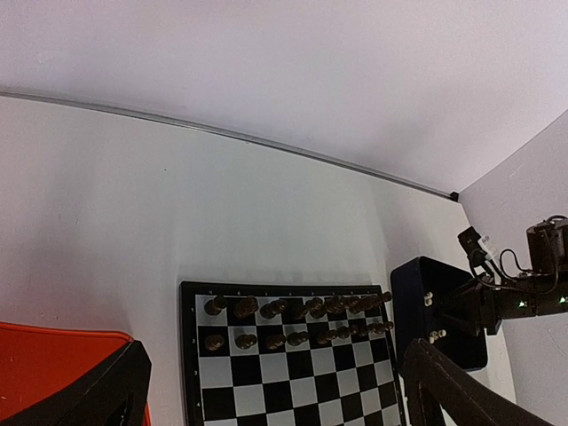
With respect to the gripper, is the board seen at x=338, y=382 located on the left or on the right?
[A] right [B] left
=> A
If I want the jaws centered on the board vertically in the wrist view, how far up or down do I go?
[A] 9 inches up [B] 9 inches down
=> B
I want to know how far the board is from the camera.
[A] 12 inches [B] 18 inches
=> A
